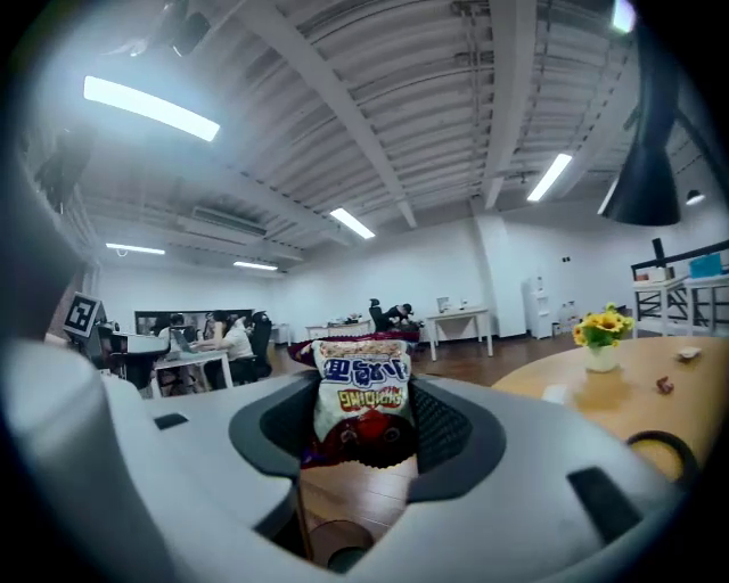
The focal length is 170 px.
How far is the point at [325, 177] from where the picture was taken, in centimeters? 216.0 cm.
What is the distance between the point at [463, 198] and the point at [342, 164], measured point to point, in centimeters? I'd say 250.1 cm.
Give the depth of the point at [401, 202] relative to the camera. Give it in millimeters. The depth is 2585 mm.
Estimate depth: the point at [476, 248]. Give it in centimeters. It's 308.3 cm away.
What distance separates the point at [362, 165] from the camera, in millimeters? Roughly 2045 mm from the viewpoint.
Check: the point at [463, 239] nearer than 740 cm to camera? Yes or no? yes
